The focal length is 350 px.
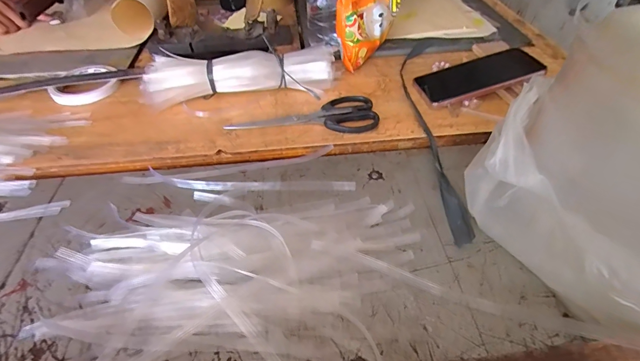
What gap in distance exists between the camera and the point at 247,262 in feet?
1.04

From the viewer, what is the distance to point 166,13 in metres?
0.60

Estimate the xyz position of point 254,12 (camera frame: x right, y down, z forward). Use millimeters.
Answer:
(-112, -289, 603)

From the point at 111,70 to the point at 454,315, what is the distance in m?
0.58

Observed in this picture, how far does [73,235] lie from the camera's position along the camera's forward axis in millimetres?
356

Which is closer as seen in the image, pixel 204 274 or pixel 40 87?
pixel 204 274

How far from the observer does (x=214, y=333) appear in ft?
0.92

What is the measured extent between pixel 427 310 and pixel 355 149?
0.694ft

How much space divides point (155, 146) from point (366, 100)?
0.918ft

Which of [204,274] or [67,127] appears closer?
[204,274]

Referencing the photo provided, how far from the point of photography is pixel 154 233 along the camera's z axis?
0.34m

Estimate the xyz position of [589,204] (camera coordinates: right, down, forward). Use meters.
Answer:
(0.209, 0.019, 0.271)

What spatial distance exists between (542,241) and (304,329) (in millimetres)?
201

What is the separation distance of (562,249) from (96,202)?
0.44 meters

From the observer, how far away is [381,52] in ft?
1.94

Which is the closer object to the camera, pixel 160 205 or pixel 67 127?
pixel 160 205

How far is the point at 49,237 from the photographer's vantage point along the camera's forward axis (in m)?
0.35

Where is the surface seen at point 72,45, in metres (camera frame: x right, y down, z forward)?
(-0.444, -0.242, 0.627)

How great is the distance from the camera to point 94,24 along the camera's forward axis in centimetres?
69.5

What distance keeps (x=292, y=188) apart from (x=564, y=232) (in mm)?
256

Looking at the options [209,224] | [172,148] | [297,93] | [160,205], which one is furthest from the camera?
[297,93]

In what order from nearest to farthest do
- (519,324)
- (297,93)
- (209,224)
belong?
(519,324) → (209,224) → (297,93)

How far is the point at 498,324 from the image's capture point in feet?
0.95
